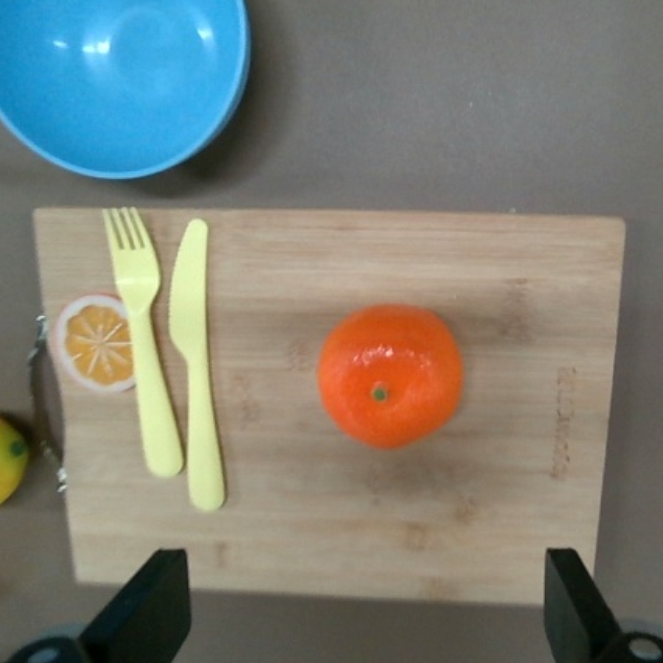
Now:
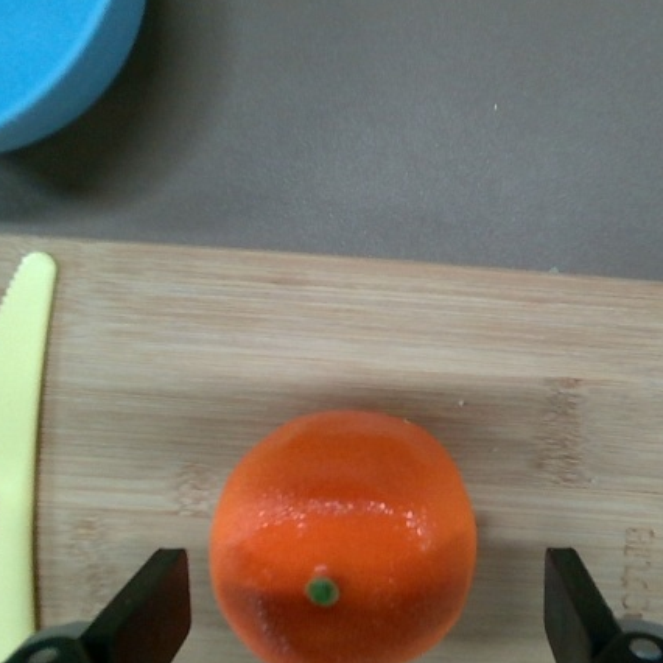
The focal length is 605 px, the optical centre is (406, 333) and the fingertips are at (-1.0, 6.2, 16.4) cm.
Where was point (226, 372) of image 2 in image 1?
[313, 285]
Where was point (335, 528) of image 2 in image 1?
[384, 363]
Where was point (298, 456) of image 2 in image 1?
[361, 328]
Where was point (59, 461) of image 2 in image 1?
[220, 342]
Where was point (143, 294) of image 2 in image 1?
[260, 241]
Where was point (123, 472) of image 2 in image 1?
[257, 346]
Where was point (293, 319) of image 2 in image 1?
[350, 251]
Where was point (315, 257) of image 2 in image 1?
[361, 212]
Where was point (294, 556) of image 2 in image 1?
[364, 377]
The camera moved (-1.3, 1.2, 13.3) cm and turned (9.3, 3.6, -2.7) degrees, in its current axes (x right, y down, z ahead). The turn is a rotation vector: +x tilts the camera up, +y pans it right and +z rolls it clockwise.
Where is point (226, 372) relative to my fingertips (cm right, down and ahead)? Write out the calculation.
In image 1: (313, 285)
Lens distortion: small
With the camera's turn undone = (313, 285) rotated by (-9.3, -3.6, 2.7) degrees = (274, 378)
Parallax in x = 274 - 226 = 48 px
Pixels from centre = 274 - 406 = -132 px
Depth = (focal length * move right - pixels from centre * move ahead) / parallax = (605 * (-1.3) - (-132) * 13.3) / 48 = (-786.5 - (-1755.6)) / 48 = 969.1 / 48 = 20.2 cm
Right of the camera = (x - centre x) * depth / focal length = (226 - 406) * 20.2 / 605 = -6.0 cm
Down from the camera = (y - centre y) * depth / focal length = (372 - 333) * 20.2 / 605 = 1.3 cm
Offset = (right, down, depth) - fingertips = (-6.0, 1.3, 20.2) - (-1.0, 6.2, 16.4) = (-5.0, -4.9, 3.8) cm
Between the fingers? no
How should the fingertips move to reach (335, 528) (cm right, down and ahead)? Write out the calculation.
In image 1: (384, 363)
Lens distortion: small
With the camera's turn undone = (384, 363) rotated by (-9.3, -3.6, 2.7) degrees = (341, 461)
Parallax in y = 461 - 528 = -67 px
Pixels from centre = 461 - 333 = 128 px
Depth = (focal length * move down - pixels from centre * move ahead) / parallax = (605 * 1.2 - 128 * 13.3) / (-67) = (726 - 1702.4) / (-67) = -976.4 / (-67) = 14.6 cm
Right of the camera = (x - centre x) * depth / focal length = (335 - 406) * 14.6 / 605 = -1.7 cm
Down from the camera = (y - centre y) * depth / focal length = (528 - 333) * 14.6 / 605 = 4.7 cm
Offset = (right, down, depth) - fingertips = (-1.7, 4.7, 14.6) - (-1.0, 6.2, 16.4) = (-0.7, -1.5, -1.8) cm
Between the fingers? maybe
